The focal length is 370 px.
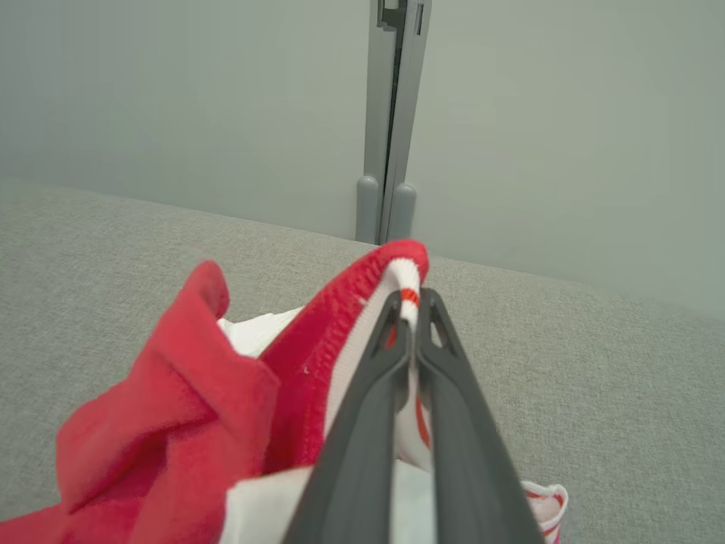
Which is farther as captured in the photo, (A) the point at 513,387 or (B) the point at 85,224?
(B) the point at 85,224

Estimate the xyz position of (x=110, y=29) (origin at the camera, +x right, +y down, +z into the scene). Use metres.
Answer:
(-0.381, -0.367, 0.581)

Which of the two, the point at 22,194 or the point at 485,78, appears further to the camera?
the point at 485,78

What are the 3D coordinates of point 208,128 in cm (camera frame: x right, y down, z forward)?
(-26.3, -24.7, 66.5)

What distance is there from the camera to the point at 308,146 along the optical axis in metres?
0.64

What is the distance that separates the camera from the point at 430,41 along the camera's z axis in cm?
48.3

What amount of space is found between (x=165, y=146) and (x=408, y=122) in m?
0.45

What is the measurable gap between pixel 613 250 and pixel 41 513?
2.500 ft

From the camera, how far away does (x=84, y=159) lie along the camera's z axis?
782 millimetres

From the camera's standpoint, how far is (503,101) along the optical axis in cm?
50.9

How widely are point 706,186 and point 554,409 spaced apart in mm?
529

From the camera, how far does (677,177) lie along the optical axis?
1.678 ft

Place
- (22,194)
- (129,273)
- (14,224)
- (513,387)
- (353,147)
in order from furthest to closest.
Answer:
(353,147)
(22,194)
(14,224)
(129,273)
(513,387)

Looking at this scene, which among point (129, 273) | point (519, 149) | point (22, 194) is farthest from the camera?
point (519, 149)

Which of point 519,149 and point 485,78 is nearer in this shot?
point 485,78

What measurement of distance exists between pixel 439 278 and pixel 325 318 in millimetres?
219

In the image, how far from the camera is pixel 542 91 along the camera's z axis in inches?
19.11

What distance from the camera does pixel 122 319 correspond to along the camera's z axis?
268mm

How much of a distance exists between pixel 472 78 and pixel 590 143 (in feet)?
0.65

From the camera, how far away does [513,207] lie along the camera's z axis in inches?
24.41

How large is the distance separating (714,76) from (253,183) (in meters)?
0.73

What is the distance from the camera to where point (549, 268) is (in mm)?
684

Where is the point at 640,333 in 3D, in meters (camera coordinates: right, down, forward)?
(0.237, 0.053, 0.292)
